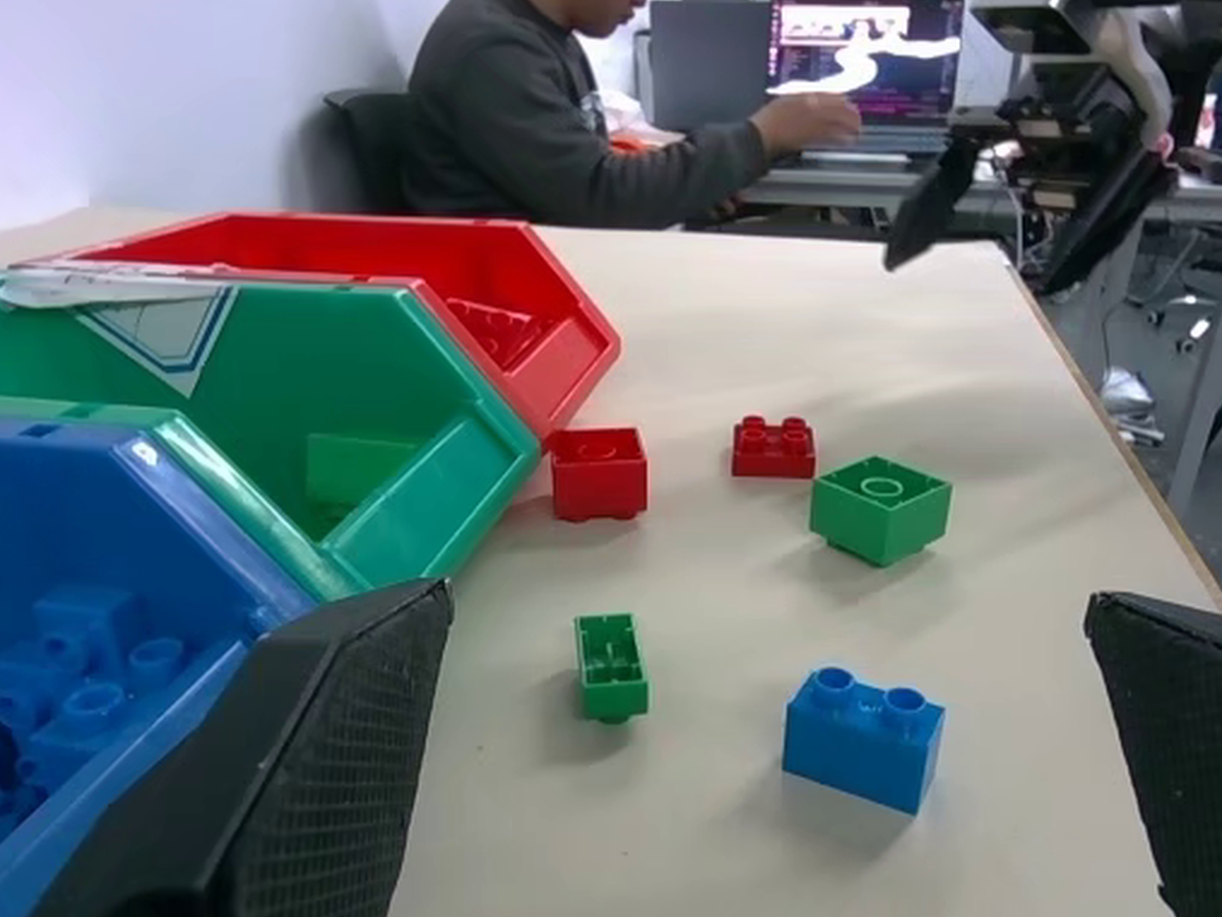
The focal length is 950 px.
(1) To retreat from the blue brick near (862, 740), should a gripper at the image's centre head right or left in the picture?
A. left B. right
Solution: A
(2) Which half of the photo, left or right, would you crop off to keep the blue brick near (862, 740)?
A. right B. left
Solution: B
